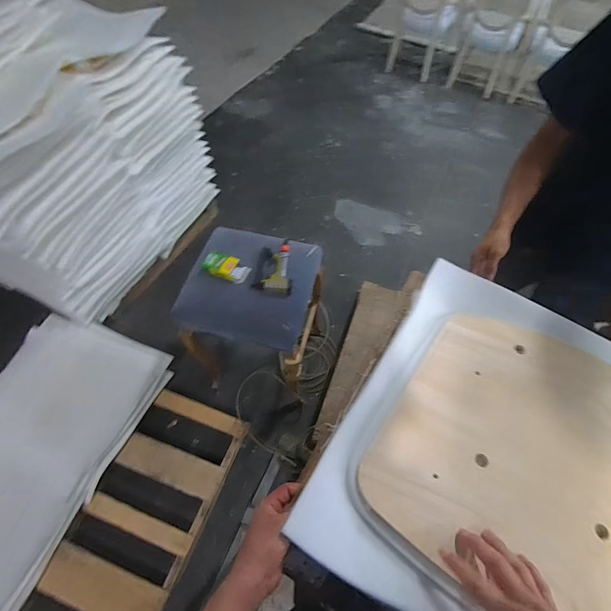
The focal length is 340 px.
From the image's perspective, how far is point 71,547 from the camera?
128.5 centimetres

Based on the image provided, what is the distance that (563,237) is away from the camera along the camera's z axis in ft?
3.031

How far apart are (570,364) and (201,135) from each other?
1.999 m

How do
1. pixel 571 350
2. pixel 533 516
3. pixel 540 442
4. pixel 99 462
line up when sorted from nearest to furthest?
pixel 533 516, pixel 540 442, pixel 571 350, pixel 99 462

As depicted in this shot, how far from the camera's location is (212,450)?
1.661 meters

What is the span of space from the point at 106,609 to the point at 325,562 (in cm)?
139.2

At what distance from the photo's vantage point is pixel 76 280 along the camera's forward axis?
5.117 ft

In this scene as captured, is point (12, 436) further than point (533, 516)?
Yes

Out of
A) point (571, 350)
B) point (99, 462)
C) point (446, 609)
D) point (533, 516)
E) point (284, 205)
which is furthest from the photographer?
point (284, 205)

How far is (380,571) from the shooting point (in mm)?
425

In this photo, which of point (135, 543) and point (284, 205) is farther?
point (284, 205)

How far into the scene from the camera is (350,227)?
95.59 inches

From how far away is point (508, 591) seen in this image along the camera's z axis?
0.356m

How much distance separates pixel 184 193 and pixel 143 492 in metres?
1.527

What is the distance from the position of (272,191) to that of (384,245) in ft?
3.010

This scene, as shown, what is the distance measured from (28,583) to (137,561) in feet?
1.113

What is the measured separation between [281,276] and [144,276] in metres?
1.114

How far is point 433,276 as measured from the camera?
68.2 cm

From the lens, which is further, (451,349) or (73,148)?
(73,148)

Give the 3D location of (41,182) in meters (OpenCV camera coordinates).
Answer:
(-0.903, -0.422, 1.229)

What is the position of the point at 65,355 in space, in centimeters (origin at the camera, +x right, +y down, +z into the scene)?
(-106.6, 22.7, 155.8)

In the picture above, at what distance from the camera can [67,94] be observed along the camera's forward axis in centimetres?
121.5

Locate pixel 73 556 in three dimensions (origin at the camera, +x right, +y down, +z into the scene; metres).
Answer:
(-0.868, 0.949, 1.280)
